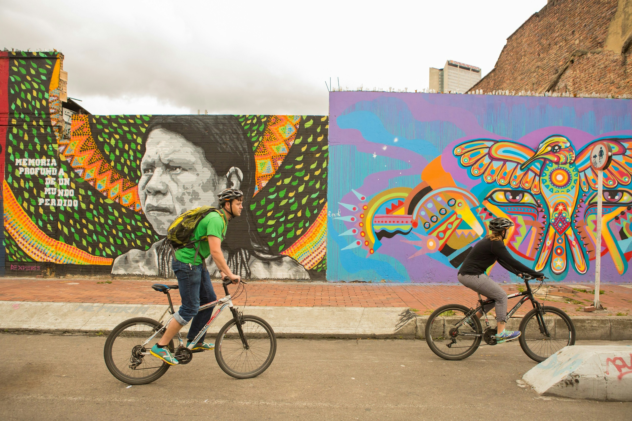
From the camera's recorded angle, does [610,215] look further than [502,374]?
Yes

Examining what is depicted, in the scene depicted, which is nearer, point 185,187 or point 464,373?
point 464,373

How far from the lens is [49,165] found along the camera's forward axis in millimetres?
9078

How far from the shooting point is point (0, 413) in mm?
3193

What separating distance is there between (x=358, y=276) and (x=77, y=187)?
22.4ft

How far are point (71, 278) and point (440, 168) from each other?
886 centimetres

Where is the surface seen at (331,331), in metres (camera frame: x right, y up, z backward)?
(0.23, -1.74, -5.63)

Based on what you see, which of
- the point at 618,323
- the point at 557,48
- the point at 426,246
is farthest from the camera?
the point at 557,48

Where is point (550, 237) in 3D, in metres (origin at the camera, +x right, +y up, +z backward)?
(5.32, -0.62, -8.82)

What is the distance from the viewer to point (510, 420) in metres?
3.20

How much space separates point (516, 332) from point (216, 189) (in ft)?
21.7

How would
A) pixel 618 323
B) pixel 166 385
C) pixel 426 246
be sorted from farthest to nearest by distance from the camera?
1. pixel 426 246
2. pixel 618 323
3. pixel 166 385

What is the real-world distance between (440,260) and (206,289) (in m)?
6.19

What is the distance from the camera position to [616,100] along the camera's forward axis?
29.6 ft

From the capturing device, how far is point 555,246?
8.84 metres

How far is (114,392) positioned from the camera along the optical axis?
363 cm

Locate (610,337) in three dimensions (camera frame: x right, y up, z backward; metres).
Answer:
(4.29, -1.85, -5.68)

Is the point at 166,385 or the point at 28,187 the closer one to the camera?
the point at 166,385

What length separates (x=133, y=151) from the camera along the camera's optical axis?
9.00 meters

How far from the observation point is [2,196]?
29.8ft

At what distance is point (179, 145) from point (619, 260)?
1041cm

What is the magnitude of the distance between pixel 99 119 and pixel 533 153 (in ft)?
32.8

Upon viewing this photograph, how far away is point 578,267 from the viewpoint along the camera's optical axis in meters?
8.84
